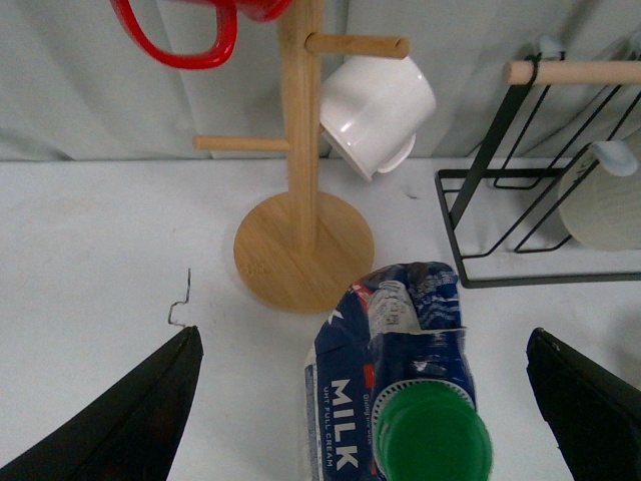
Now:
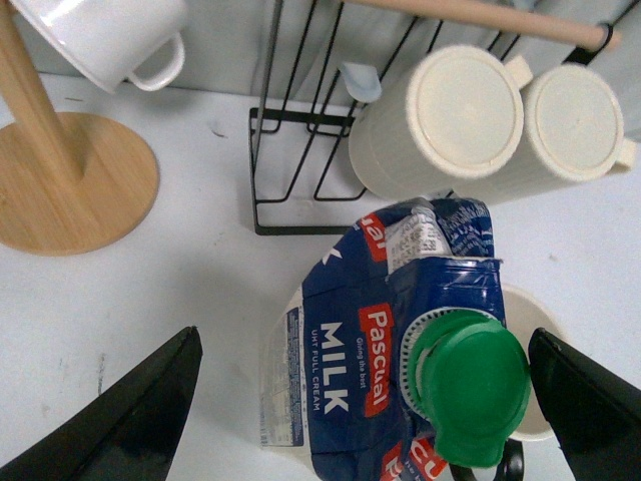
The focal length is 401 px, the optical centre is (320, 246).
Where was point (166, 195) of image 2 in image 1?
[380, 256]
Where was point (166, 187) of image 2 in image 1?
[379, 249]
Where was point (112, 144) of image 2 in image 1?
[333, 215]
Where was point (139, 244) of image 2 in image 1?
hidden
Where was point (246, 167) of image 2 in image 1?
[442, 225]
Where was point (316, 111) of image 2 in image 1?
[498, 167]
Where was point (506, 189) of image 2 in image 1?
out of view
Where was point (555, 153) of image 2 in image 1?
out of view
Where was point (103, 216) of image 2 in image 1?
[339, 279]
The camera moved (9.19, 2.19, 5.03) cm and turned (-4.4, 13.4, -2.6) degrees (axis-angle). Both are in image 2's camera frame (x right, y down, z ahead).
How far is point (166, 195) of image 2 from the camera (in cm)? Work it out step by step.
In image 1: (380, 256)
Lens distortion: small
Corrected for the turn = (380, 256) rotated by (4.4, -13.4, 2.6) degrees = (286, 226)
Disparity in x = 286 − 166 = 120 px
Pixels from centre = 286 − 320 = -34 px
Depth = (focal length × move right − pixels from centre × move ahead) / disparity = (401 × 9.19 − (-34) × 5.03) / 120 = (3685.19 − (-171.02)) / 120 = 3856.21 / 120 = 32.1 cm
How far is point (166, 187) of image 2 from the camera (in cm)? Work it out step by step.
In image 1: (379, 249)
Lens distortion: small
Corrected for the turn = (379, 249) rotated by (4.4, -13.4, 2.6) degrees = (285, 219)
Disparity in x = 285 − 166 = 119 px
Pixels from centre = 285 − 320 = -35 px
Depth = (focal length × move right − pixels from centre × move ahead) / disparity = (401 × 9.19 − (-35) × 5.03) / 119 = (3685.19 − (-176.05)) / 119 = 3861.24 / 119 = 32.4 cm
